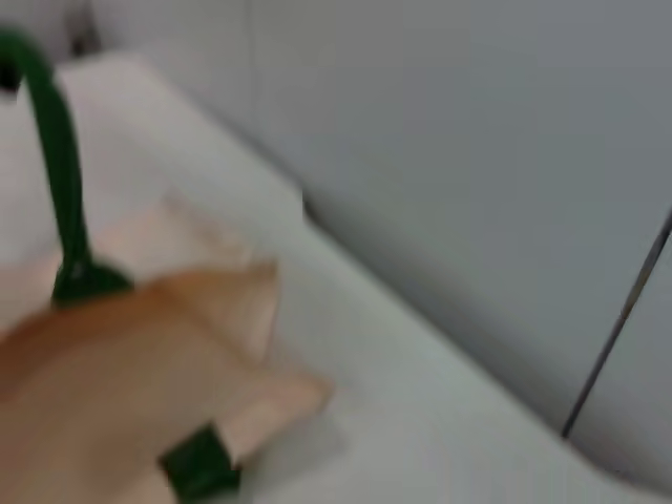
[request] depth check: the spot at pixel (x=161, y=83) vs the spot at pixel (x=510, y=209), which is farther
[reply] The farther one is the spot at pixel (x=161, y=83).
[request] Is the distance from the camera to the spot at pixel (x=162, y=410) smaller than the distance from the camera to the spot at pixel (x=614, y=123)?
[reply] no
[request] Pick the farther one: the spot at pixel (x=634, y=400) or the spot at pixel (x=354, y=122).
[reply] Looks like the spot at pixel (x=354, y=122).
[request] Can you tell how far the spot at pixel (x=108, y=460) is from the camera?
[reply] Somewhere near 382 millimetres.
